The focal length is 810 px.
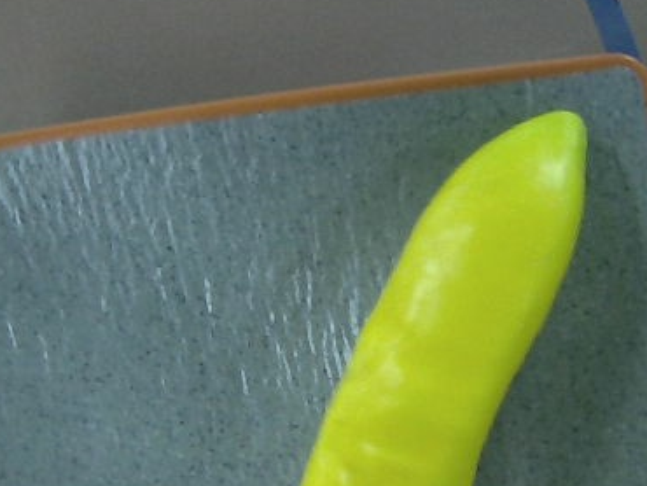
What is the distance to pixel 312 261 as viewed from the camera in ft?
0.654

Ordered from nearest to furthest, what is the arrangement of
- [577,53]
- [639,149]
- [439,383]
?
[439,383] < [639,149] < [577,53]

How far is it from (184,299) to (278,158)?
4.2 cm

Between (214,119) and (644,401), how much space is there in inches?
4.89

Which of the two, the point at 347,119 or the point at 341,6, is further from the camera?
the point at 341,6

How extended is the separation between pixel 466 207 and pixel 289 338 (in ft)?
0.177

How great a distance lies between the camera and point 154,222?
20.2cm

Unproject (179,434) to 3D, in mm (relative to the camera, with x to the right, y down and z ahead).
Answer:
(-34, 46, 197)

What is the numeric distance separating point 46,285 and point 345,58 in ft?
0.401

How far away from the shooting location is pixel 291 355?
0.650 ft

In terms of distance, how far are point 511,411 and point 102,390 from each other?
0.098 metres

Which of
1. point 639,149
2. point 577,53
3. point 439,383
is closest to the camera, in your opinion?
point 439,383

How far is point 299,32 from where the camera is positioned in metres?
0.270

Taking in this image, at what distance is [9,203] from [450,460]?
0.121 meters

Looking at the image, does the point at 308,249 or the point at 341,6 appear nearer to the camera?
the point at 308,249

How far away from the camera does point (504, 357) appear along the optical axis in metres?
0.175

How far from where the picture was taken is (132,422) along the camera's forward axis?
19.8 cm

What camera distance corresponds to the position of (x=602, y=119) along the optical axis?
7.72 inches

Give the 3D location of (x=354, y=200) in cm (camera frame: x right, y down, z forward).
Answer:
(0.8, -1.1, 20.0)

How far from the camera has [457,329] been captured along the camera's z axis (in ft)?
0.571

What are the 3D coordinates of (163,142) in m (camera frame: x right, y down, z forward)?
(-0.039, -0.025, 0.201)

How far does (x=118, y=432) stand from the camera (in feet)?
0.648

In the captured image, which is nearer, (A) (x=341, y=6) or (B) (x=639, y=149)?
(B) (x=639, y=149)
